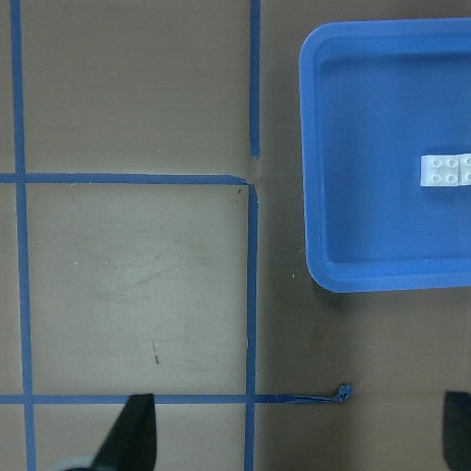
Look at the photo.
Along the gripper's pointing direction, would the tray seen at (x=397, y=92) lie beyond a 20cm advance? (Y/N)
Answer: Y
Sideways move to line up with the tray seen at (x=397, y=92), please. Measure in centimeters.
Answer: right: 12.6cm
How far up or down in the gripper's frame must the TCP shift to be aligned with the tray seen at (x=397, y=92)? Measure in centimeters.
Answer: up: 16.5cm
